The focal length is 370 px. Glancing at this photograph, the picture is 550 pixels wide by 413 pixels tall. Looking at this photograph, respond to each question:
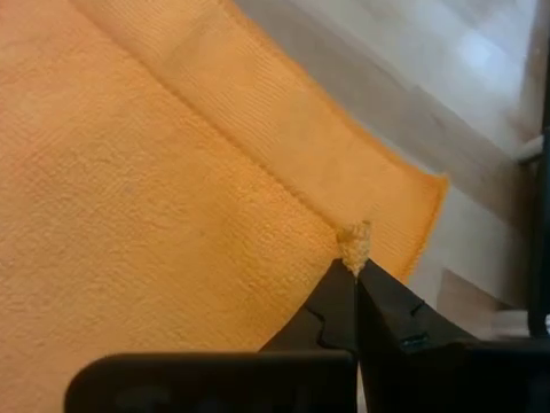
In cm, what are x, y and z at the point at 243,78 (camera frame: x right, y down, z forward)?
(-1.3, -5.4, 15.8)

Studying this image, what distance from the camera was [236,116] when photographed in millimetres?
152

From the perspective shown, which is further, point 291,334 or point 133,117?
point 133,117

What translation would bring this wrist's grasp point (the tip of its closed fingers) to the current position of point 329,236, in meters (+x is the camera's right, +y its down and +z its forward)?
(0.002, -0.007, 0.045)

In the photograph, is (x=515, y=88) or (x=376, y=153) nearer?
(x=376, y=153)

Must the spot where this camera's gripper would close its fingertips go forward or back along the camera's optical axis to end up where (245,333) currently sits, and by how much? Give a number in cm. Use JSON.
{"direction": "forward", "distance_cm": 2.4}

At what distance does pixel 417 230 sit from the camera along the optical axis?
0.556ft

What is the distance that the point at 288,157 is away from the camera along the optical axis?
155 mm

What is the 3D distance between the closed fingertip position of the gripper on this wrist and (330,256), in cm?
4.3

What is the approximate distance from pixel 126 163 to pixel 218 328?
64 millimetres

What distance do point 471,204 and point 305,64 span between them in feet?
0.372

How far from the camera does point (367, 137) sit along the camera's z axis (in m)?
0.174

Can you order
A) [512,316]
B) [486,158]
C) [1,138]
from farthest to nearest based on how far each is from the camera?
[486,158] > [512,316] > [1,138]

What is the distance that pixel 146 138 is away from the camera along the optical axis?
0.136 m

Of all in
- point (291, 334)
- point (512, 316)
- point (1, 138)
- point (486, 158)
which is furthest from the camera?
point (486, 158)

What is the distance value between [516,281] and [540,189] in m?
0.051

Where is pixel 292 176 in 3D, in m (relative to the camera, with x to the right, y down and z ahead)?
(0.008, -0.012, 0.154)

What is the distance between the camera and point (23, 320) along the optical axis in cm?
11.0

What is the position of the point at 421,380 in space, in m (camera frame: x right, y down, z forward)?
(0.021, 0.025, 0.052)

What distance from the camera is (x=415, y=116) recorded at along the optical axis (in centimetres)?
19.1

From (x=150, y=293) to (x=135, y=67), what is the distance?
8.2 centimetres

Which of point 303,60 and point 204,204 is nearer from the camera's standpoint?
point 204,204

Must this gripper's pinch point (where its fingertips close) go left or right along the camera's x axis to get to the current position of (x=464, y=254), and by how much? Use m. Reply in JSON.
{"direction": "right", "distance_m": 0.075}

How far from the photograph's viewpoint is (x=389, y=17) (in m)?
0.203

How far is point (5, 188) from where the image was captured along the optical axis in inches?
4.61

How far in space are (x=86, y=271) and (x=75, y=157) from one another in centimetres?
3.7

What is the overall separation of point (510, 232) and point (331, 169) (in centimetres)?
11.7
